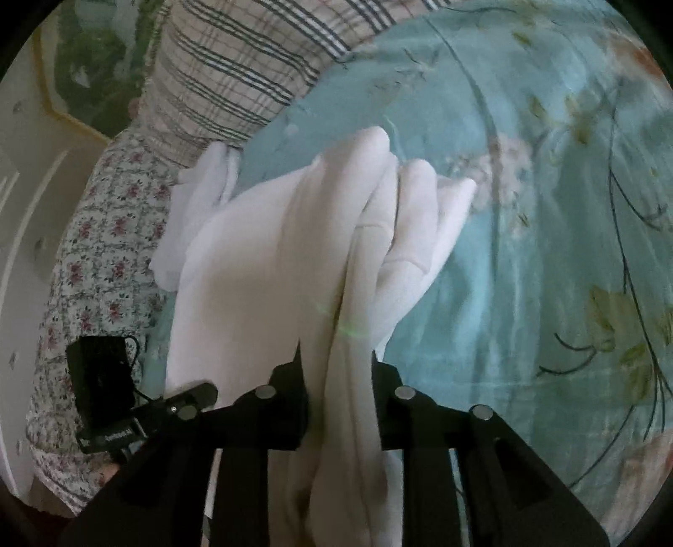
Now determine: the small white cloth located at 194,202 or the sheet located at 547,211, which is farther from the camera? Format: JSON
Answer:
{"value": "small white cloth"}
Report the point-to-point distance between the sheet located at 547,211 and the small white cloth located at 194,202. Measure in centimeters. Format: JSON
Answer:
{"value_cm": 57.9}
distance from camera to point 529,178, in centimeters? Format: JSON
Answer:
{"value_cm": 11.0}
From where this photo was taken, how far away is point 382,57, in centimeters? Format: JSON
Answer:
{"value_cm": 21.6}
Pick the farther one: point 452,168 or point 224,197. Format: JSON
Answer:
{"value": "point 224,197"}
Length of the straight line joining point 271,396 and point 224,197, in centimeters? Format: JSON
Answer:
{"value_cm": 52.3}
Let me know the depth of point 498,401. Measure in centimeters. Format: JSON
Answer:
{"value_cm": 8.9}
